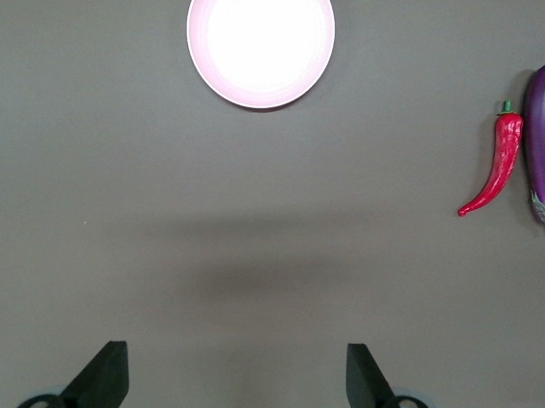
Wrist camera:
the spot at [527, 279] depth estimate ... 23 inches
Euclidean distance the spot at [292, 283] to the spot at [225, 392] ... 9 inches
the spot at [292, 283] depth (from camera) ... 23 inches
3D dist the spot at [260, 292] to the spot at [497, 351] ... 16 inches
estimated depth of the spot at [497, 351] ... 24 inches
